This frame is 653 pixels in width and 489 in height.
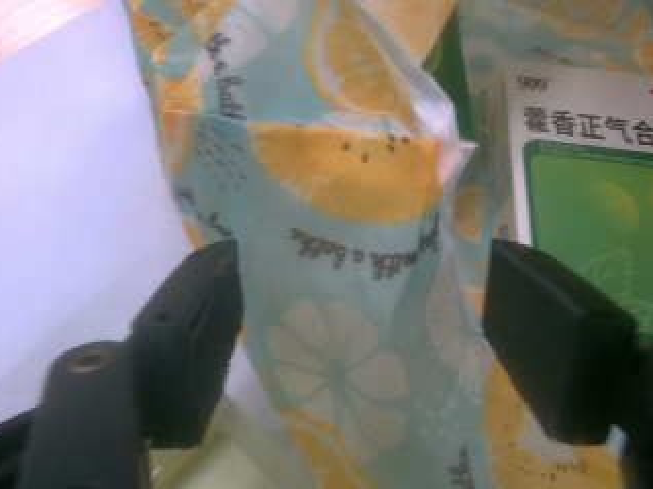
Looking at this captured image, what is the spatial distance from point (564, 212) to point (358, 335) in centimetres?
13.9

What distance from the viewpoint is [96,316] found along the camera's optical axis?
197mm

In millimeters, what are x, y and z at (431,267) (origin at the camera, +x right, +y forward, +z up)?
(25, 107, -6)

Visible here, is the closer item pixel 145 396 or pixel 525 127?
pixel 145 396

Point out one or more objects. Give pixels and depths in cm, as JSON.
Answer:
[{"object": "box", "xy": [623, 194], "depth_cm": 20.8}]

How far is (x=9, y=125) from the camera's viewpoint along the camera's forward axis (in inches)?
9.14

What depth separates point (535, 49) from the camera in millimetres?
264

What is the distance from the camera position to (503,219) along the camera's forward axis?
0.21 meters

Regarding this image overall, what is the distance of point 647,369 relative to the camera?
0.06 m

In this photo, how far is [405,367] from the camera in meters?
0.11

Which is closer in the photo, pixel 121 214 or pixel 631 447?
pixel 631 447

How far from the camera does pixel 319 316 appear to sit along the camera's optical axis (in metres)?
0.11

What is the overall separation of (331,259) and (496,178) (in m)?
0.15

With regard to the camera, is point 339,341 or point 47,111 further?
point 47,111

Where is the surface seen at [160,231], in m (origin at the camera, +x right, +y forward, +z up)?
(-0.081, 0.215, 0.006)

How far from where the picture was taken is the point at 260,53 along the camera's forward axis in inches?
4.58

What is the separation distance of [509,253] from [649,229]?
0.15 meters

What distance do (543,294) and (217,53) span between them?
9.8 centimetres
